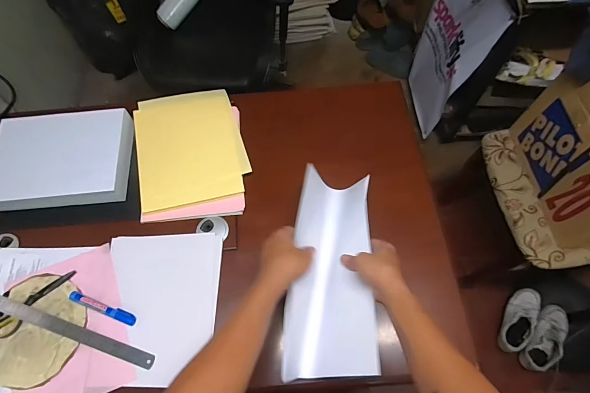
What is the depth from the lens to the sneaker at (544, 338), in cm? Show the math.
Opposite edges: (561, 307), (530, 370)
True size across the view ≈ 26.0 cm
Size in pixels = √((561 - 530)² + (370 - 307)²) = 70 px
Focal length ≈ 330 px
Depth = focal length · true size / size in pixels = 330 · 26.0 / 70 = 122.6 cm
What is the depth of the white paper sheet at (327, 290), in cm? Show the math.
Opposite edges: (312, 164), (325, 378)
True size across the view ≈ 36.8 cm
Size in pixels = √((325 - 312)² + (378 - 164)²) = 214 px
Depth = focal length · true size / size in pixels = 330 · 36.8 / 214 = 56.7 cm
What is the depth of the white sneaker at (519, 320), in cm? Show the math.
Opposite edges: (529, 288), (508, 353)
True size across the view ≈ 25.8 cm
Size in pixels = √((529 - 508)² + (353 - 288)²) = 68 px
Depth = focal length · true size / size in pixels = 330 · 25.8 / 68 = 125.2 cm
